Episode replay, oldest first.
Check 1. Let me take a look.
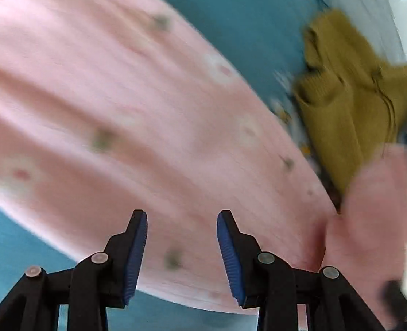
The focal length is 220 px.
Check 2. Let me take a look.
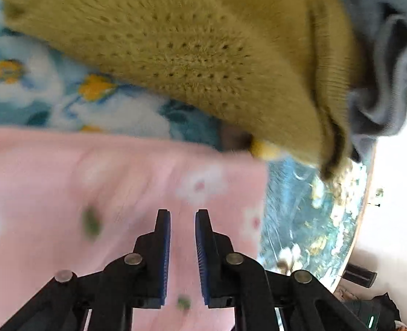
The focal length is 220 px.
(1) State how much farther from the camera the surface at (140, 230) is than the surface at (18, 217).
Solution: approximately 4.5 centimetres
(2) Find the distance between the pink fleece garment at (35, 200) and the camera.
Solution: approximately 9.6 centimetres
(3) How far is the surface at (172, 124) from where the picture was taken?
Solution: approximately 14.4 centimetres
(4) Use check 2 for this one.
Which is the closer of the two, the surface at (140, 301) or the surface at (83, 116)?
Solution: the surface at (140, 301)
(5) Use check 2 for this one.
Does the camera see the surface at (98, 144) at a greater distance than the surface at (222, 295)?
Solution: yes
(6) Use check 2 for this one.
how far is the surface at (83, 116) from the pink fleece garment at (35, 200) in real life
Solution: approximately 5.5 centimetres
